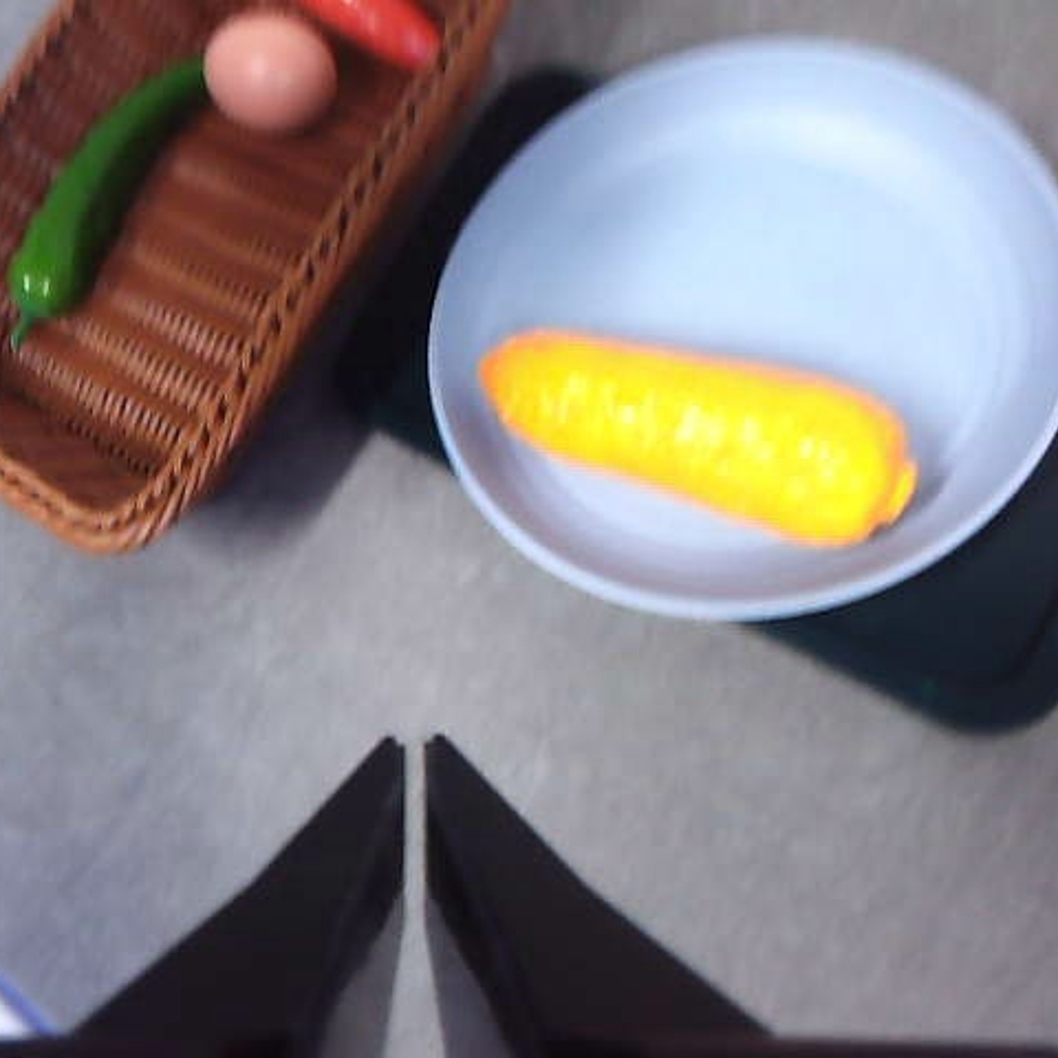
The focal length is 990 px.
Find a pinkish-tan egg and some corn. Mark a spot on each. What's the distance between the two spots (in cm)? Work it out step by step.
Pinkish-tan egg: pixel (272, 78), depth ≈ 39.8 cm
Corn: pixel (796, 452), depth ≈ 28.5 cm
Gap across the image ≈ 22.9 cm
Depth gap = 39.8 − 28.5 = 11.3 cm
Straight-line distance = √(gap across the image² + depth gap²) = √(22.9² + 11.3²) = 25.5 cm
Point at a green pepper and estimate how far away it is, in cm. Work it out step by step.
Location: (71, 230)
Opposite edges: (11, 338), (169, 67)
Size in pixels = √((169 − 11)² + (338 − 67)²) = 314 px
Real size ≈ 13.7 cm
Depth = focal length × real size ÷ size in pixels = 990 × 13.7 ÷ 314 = 43.2 cm
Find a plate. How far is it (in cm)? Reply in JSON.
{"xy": [801, 203], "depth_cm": 34.8}
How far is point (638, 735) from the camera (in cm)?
32.1
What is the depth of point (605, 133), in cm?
36.5
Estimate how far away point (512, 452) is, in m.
0.346
